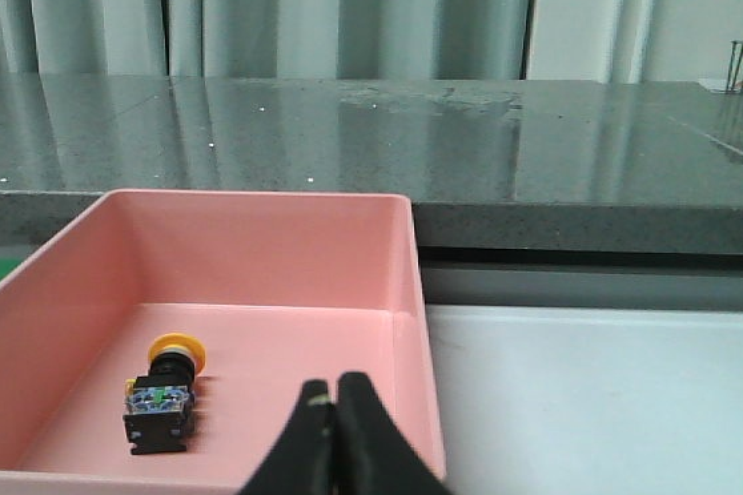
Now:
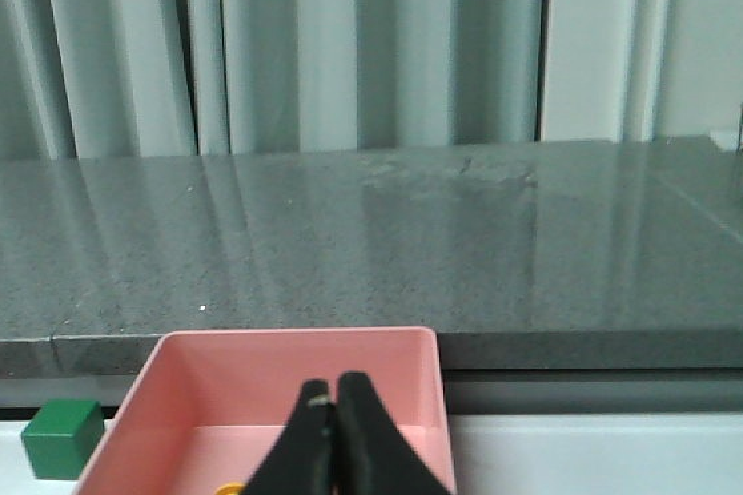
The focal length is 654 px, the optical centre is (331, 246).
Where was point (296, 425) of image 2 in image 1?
on the gripper
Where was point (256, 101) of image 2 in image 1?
[232, 23]
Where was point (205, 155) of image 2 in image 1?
[175, 75]
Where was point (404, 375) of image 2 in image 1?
[372, 248]
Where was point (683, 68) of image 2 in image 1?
[674, 9]
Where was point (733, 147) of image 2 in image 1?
[721, 89]
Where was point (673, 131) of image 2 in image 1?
[660, 77]
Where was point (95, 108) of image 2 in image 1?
[60, 21]
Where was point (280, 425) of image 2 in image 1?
[235, 303]
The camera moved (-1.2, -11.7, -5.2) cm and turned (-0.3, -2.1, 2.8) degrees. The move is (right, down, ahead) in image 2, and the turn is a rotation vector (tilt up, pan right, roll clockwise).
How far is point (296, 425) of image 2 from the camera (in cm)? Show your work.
Same point in image 1: it moves with the camera, so can't triangulate
Depth ≈ 9.3 cm
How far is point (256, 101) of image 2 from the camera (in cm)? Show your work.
Same point in image 1: (232, 23)
Lens distortion: small
Without the rotation = (232, 23) rotated by (0.3, 2.1, -2.8) degrees = (245, 25)
Parallax in y = 25 - 101 = -76 px
Pixels from centre = 25 - 246 = -221 px
Depth = (focal length * move down - pixels from centre * move ahead) / parallax = (654 * (-11.7) - (-221) * (-5.2)) / (-76) = (-7651.8 - 1149.2) / (-76) = -8801 / (-76) = 115.8 cm
